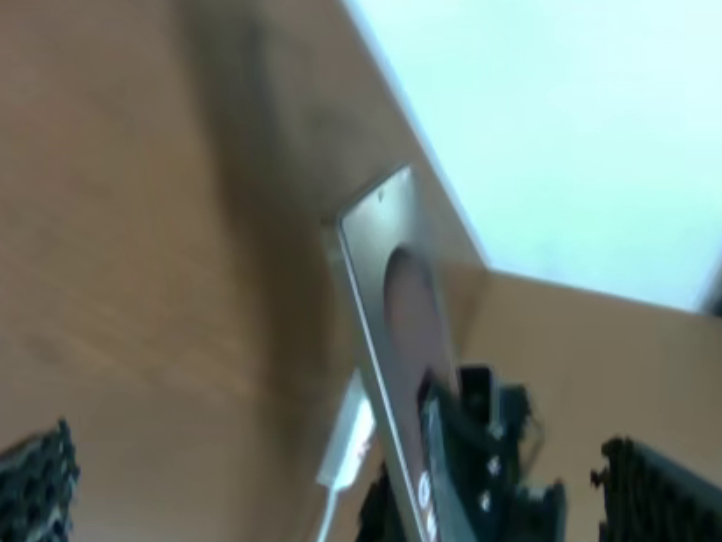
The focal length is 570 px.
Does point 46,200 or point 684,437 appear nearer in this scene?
point 46,200

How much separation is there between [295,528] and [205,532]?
6.73 inches

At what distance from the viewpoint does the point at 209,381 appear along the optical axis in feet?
1.461

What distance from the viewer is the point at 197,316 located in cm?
41.6

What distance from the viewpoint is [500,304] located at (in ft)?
3.541

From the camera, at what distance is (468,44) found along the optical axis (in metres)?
0.501

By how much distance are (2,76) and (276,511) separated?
47.8 cm

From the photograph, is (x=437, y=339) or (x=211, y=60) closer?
(x=437, y=339)

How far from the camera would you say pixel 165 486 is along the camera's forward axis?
42.6cm

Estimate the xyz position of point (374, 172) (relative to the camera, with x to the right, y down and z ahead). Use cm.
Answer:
(1.4, -10.6, 61.7)

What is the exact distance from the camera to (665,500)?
77 mm

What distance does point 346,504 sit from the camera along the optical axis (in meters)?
0.739

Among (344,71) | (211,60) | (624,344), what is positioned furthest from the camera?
(624,344)

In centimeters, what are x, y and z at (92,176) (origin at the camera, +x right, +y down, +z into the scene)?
(-15.1, -5.3, 31.4)

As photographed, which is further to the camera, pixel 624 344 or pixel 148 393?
pixel 624 344

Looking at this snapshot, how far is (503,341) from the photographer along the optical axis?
105.1cm

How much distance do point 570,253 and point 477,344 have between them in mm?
263

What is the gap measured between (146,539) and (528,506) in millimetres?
292

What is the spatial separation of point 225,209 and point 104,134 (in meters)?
0.116

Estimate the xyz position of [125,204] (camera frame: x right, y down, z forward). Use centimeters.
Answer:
(-14.1, -4.0, 33.8)

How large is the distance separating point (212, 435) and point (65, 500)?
395 mm

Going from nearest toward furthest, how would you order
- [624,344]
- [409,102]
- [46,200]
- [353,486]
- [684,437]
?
1. [46,200]
2. [409,102]
3. [353,486]
4. [684,437]
5. [624,344]

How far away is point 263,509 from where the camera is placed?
565 mm
